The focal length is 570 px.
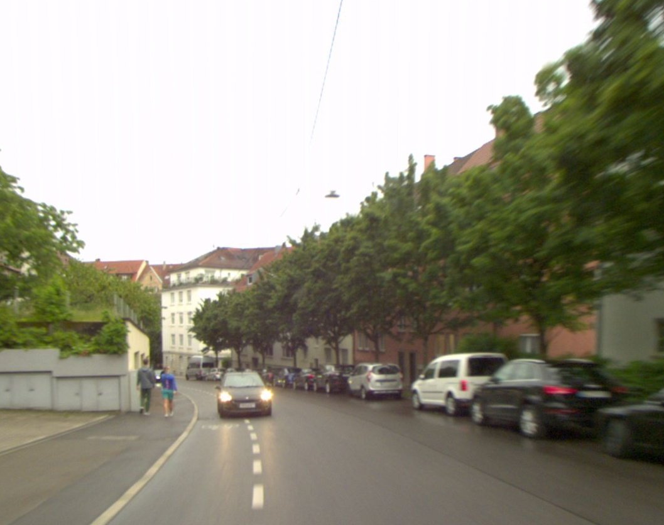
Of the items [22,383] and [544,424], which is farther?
[22,383]

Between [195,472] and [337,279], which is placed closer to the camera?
[195,472]

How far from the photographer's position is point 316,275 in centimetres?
3294

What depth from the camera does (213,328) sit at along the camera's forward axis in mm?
60188

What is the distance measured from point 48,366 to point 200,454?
9194 millimetres

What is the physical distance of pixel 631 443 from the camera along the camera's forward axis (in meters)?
8.64

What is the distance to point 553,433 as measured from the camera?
36.3 ft

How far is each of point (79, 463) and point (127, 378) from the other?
31.8ft

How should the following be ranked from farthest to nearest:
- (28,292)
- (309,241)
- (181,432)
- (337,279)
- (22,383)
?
(309,241) > (337,279) > (28,292) > (22,383) > (181,432)

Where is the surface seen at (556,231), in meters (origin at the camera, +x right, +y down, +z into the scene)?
(5.87, -0.70, 15.93)

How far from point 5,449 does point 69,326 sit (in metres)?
8.25

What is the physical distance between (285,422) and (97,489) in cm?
945

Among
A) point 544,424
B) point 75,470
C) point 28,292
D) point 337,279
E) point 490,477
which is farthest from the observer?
point 337,279

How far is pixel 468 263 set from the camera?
1682cm

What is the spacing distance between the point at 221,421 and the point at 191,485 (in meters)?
9.68

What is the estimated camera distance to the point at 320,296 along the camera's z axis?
110 ft

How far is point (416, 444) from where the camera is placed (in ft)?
36.3

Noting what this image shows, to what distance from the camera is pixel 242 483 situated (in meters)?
7.64

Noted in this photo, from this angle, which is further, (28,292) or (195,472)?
(28,292)

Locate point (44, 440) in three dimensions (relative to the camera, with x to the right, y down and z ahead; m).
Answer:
(-6.34, 3.87, 11.71)

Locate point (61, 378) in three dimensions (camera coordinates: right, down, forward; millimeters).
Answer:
(-8552, 3609, 17164)

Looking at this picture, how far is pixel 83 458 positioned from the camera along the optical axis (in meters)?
9.49

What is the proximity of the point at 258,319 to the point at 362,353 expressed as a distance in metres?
10.5
